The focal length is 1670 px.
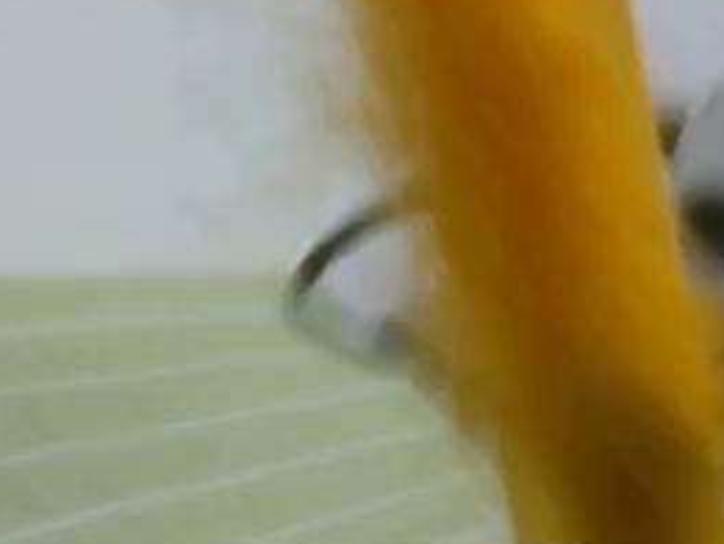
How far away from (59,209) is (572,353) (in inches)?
27.14

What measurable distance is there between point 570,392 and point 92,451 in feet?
2.048

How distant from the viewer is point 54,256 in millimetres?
833

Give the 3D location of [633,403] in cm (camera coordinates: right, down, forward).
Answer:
(2.3, 1.1, 14.3)

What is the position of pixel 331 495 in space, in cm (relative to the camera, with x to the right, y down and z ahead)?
(-1.5, 11.1, 82.8)

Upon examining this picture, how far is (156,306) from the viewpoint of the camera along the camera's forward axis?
885 millimetres

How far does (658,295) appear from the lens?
14.2 centimetres

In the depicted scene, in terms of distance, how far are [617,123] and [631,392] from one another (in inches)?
0.90

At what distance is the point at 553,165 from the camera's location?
140mm

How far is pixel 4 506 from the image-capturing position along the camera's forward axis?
68.5 cm

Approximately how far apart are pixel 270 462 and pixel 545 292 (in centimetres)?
68.7

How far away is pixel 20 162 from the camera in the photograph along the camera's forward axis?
767mm

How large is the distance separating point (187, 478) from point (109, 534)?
71 mm

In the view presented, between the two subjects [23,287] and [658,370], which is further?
[23,287]

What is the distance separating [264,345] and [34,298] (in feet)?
0.468

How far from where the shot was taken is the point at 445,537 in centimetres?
85.5

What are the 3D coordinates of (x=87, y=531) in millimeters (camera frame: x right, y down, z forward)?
(-114, 108, 700)

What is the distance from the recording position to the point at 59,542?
26.90 inches

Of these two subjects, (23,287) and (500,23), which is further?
(23,287)

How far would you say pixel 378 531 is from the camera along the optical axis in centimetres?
82.4

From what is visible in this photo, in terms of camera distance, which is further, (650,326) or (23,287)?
(23,287)
